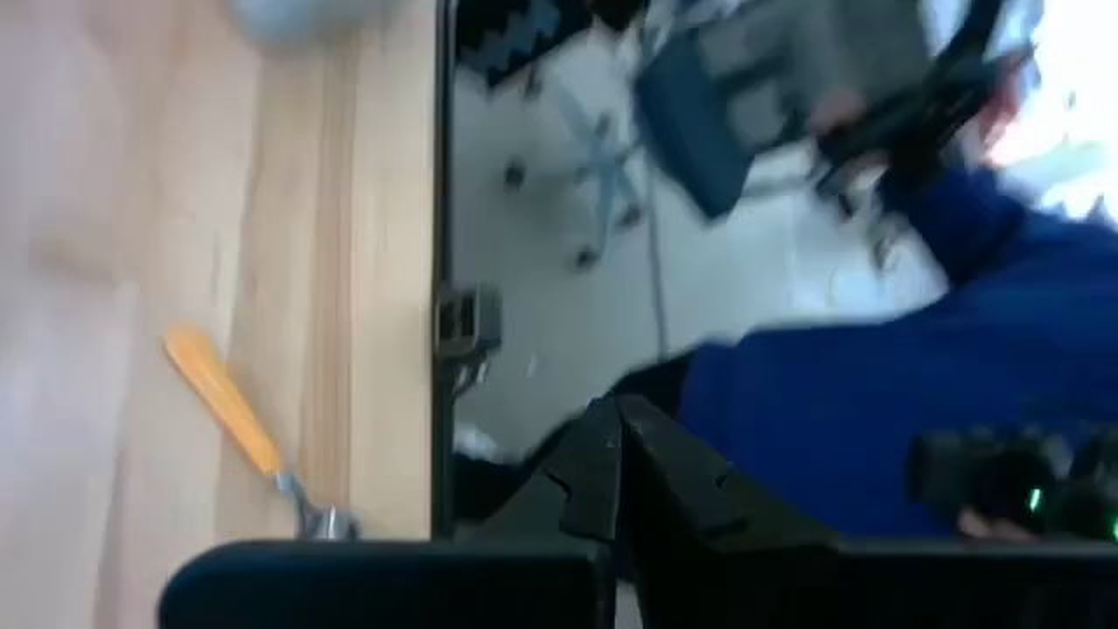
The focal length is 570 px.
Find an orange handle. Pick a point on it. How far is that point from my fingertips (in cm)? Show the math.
Where the fingertips would meet: at (616, 419), depth ≈ 11.0 cm
Orange handle: at (187, 343), depth ≈ 30.8 cm
Forward = object depth - fingertip depth = 30.8 - 11.0 = 19.8 cm
Right of the fingertips ≈ -21.6 cm
Down from the fingertips ≈ -0.6 cm
Straight-line distance = √(forward² + right² + down²) = √(19.8² + (-21.6)² + (-0.6)²) = 29.3 cm
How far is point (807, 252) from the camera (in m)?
3.664
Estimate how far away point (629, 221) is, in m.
2.254
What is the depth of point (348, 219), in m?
0.402
